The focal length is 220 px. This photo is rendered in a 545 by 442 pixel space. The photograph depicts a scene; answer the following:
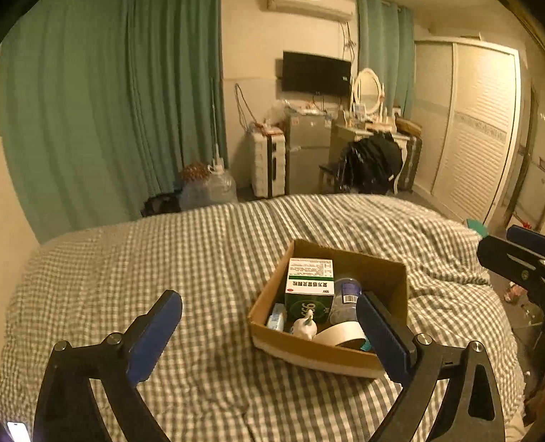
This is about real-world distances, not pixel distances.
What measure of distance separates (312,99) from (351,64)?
0.655m

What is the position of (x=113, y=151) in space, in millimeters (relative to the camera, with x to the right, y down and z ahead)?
(-1251, -565, 1340)

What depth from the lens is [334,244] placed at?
20.09 inches

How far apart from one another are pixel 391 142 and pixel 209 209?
123.5 centimetres

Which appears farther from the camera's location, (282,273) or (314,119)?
(314,119)

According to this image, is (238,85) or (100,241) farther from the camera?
(238,85)

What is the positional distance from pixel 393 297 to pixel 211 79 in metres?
2.248

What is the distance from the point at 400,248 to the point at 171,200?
6.816 feet

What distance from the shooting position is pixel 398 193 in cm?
228.5

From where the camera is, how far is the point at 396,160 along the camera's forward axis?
119.3 cm

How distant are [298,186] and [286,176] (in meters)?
0.167

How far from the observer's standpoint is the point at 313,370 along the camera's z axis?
29.0 cm

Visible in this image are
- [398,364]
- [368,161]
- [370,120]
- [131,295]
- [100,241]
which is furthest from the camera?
[370,120]

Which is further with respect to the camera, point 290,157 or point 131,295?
point 290,157

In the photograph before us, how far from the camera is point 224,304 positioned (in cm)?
41.3

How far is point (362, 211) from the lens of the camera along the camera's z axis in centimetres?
61.3

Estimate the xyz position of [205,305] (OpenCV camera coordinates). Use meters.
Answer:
(-0.138, 0.172, 0.413)

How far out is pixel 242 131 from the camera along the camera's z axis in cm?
206.5

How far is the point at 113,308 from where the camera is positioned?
38.8 cm

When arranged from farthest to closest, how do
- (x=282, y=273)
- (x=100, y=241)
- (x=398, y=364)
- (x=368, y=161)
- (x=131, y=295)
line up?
(x=368, y=161), (x=100, y=241), (x=131, y=295), (x=282, y=273), (x=398, y=364)

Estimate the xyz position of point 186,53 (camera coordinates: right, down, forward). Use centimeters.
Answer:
(-81.4, -164.2, 154.4)

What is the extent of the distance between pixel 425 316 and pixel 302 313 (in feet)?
0.870

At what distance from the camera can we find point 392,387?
0.239m
